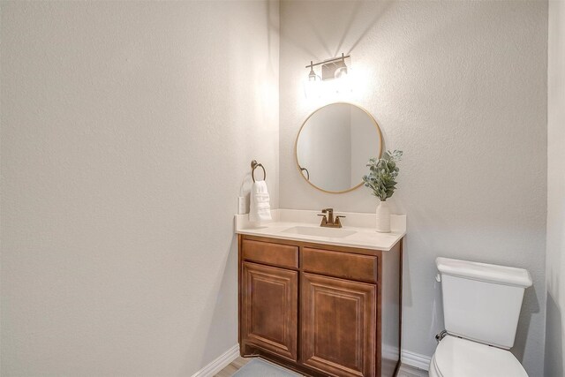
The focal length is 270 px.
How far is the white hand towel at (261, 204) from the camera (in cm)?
197.9
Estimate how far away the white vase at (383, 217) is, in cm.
183.7
